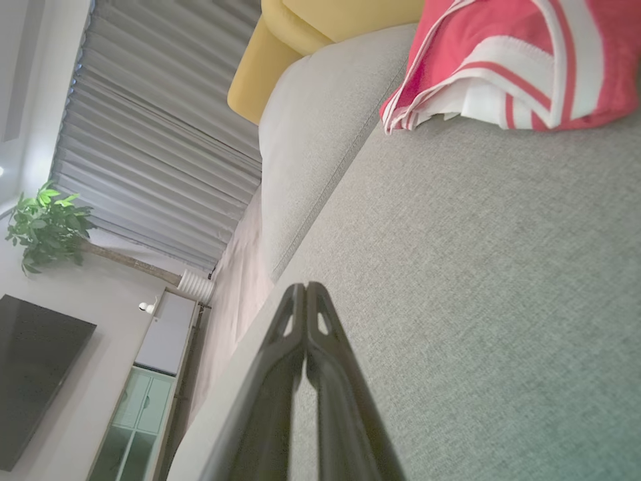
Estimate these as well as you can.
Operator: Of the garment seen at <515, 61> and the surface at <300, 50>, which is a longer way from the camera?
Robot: surface at <300, 50>
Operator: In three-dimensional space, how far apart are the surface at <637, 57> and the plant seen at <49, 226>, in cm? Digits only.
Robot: 375.0
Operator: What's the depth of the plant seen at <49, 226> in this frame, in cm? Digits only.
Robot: 284.0
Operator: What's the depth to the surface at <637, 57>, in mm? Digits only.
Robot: 136
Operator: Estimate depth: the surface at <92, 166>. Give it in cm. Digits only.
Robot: 348.2
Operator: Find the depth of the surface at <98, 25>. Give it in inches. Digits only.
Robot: 116.7
